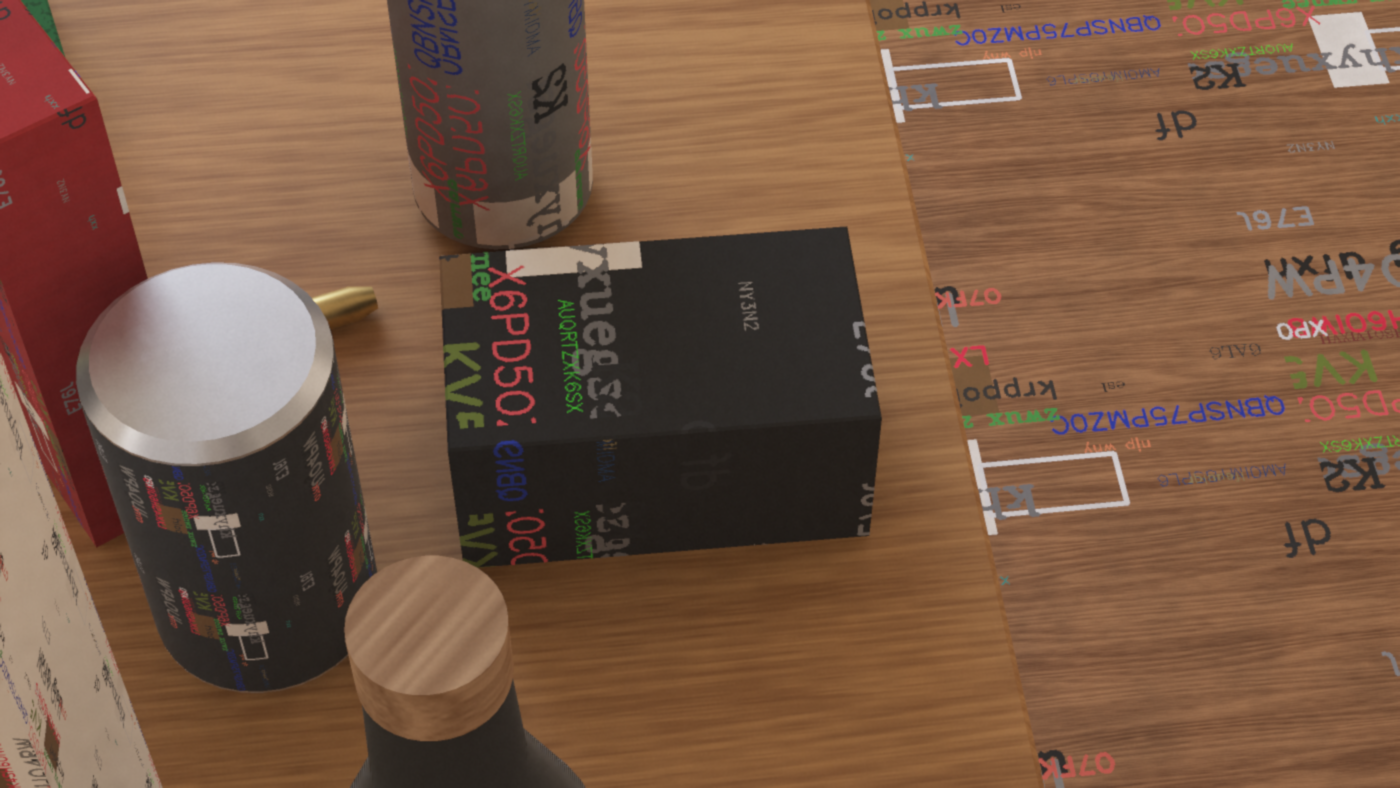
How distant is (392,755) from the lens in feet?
1.493

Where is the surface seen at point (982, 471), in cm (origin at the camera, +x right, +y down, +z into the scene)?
(19.6, 5.4, 166.6)

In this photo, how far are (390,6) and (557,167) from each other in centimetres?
7.8

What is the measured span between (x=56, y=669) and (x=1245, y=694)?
120.1 centimetres

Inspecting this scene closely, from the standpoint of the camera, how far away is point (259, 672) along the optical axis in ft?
2.239

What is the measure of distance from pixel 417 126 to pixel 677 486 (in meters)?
0.152

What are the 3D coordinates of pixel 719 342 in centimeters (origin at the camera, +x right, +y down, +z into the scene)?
(0.6, -1.5, 69.6)

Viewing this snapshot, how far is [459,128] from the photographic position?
0.746 metres

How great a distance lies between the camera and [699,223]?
2.643ft

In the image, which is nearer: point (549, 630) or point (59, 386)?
point (59, 386)

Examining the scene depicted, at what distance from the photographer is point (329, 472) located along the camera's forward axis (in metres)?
0.636

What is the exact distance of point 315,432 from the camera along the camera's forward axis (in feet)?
2.030

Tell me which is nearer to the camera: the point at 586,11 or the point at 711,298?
the point at 711,298

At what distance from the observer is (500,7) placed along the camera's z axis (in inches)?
27.75

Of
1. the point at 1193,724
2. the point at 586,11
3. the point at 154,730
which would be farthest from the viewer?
the point at 1193,724

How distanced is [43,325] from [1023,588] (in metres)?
1.050

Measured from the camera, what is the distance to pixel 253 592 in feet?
2.132

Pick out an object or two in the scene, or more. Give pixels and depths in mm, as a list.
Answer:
- can [231,470]: 605 mm
